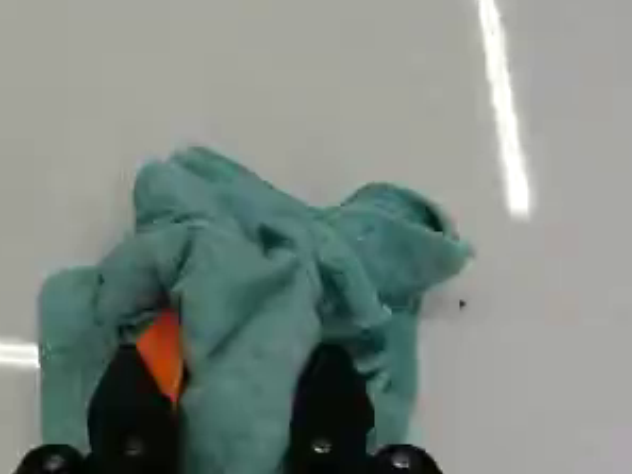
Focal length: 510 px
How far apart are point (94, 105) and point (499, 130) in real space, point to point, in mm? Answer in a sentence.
The vector from point (94, 105) to point (499, 130) has a length of 212 millimeters.
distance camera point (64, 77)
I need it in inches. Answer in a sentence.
From where the picture was taken, point (64, 77) is about 10.3 inches away.
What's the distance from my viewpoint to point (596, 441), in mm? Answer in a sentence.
Point (596, 441) sits 218 millimeters from the camera.
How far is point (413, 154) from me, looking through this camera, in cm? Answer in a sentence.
Point (413, 154) appears at a camera distance of 27.0 centimeters.
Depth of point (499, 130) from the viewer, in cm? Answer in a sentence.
The camera sees point (499, 130) at a depth of 28.2 centimeters.
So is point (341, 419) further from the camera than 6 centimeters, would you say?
yes
